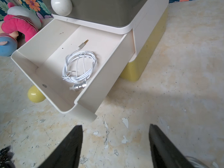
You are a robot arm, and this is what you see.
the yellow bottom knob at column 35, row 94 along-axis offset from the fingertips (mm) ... 70
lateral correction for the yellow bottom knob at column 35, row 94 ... left
